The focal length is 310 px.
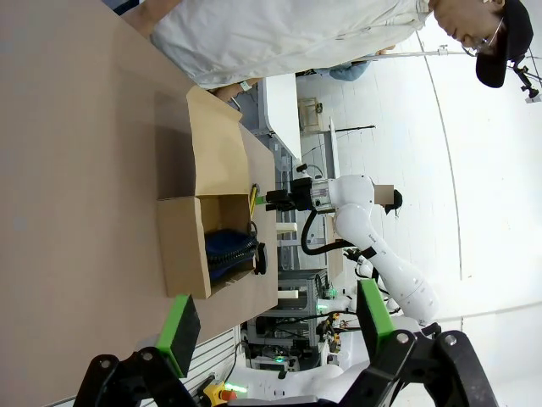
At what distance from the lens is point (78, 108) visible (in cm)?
35.9

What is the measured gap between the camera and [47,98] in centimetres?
30.4

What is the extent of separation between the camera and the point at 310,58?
646 millimetres

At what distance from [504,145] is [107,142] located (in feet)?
16.347

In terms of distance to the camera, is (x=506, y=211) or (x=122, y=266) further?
(x=506, y=211)

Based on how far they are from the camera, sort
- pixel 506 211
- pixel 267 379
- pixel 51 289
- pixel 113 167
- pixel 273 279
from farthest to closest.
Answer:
pixel 506 211 > pixel 273 279 > pixel 267 379 > pixel 113 167 > pixel 51 289

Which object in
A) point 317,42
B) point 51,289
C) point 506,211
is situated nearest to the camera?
point 51,289

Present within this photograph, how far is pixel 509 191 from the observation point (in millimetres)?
3536

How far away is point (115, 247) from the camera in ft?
1.388

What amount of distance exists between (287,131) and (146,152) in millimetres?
1050

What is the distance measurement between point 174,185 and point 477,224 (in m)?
4.466

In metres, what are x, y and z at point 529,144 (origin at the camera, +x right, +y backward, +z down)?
(3.933, -3.405, -0.967)

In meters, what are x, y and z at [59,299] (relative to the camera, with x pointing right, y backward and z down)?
(-0.268, -0.311, 0.116)

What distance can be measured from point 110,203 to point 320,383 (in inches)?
30.58

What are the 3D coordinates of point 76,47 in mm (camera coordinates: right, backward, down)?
(-286, -342, -236)

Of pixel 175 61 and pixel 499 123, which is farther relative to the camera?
pixel 499 123

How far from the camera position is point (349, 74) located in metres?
2.591

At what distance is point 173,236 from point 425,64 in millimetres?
5114

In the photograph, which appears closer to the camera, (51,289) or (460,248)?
(51,289)

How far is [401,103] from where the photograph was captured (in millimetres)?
4297

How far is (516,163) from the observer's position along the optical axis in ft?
11.492

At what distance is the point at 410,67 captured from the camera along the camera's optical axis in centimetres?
426.5

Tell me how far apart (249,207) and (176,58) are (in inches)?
15.48
